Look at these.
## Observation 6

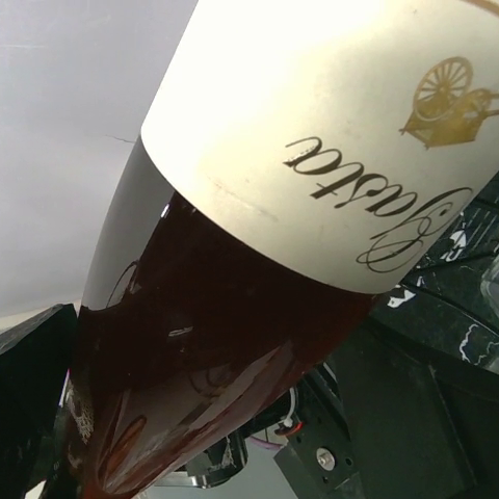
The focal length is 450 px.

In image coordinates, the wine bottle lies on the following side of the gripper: right.
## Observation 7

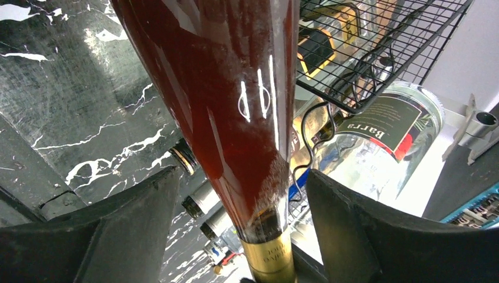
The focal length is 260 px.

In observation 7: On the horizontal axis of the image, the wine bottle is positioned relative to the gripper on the right.
